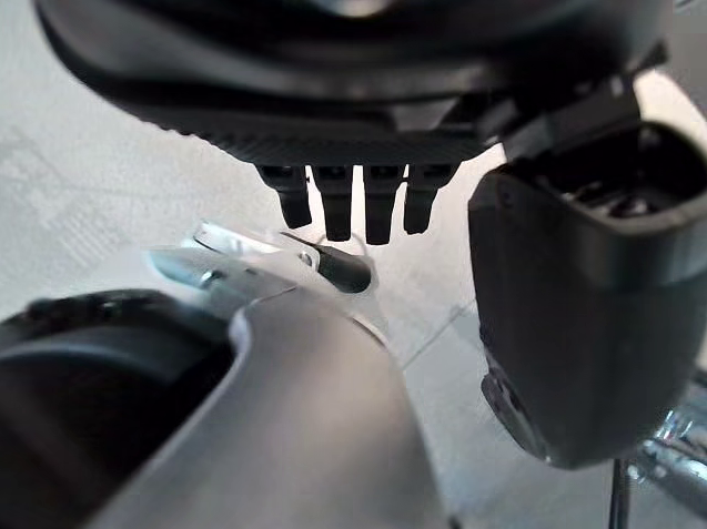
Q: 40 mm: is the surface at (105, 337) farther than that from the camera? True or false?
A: true
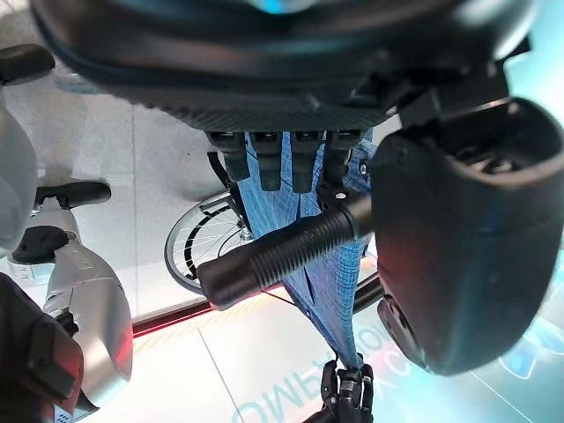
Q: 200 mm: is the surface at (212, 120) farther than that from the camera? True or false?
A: false
